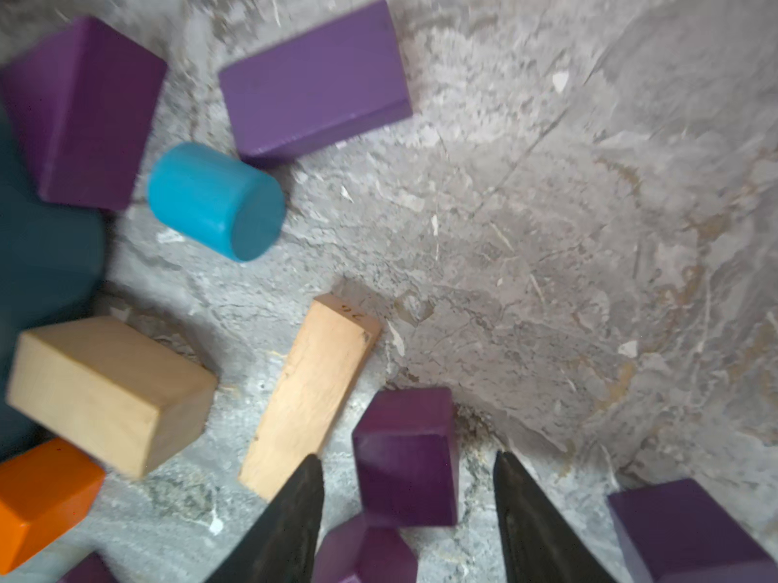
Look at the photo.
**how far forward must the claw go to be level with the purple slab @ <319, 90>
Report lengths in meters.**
0.057 m.

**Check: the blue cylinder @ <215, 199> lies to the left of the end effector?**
Yes.

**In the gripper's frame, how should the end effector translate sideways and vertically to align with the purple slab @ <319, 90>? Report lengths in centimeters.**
Left 3.1 cm, up 9.4 cm.

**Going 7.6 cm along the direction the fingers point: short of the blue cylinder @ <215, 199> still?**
No.

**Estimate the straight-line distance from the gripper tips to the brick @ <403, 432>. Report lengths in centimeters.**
1.1 cm.

